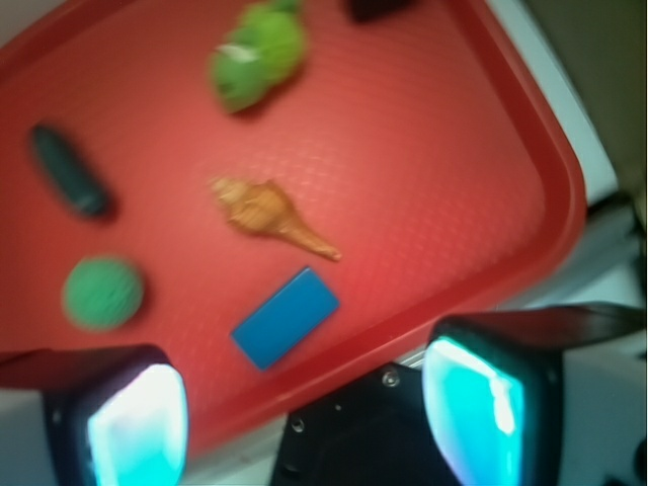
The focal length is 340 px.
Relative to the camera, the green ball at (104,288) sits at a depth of 17.4 cm.
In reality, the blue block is 2.9 cm wide.
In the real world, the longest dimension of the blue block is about 5.9 cm.
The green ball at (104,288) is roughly 4.1 cm across.
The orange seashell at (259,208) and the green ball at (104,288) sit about 9.3 cm from each other.
